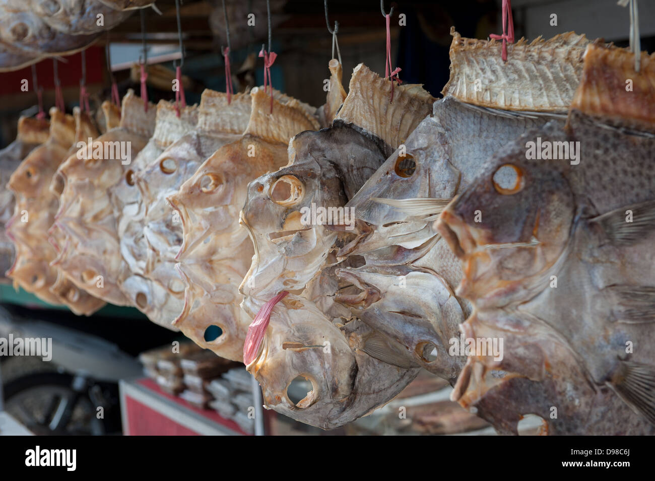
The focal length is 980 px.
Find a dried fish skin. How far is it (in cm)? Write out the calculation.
Pixel: (220, 225)
Edge pixels: (195, 341), (264, 92)
Span in pixels = sqrt((264 - 195)**2 + (341 - 92)**2) = 258 px
Real span ~ 25.0 cm
Distance from the camera = focal length * real span / span in pixels = 980 * 25.0 / 258 = 95.0 cm
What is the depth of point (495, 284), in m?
0.681
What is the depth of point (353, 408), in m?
0.868
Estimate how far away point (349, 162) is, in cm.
83.3
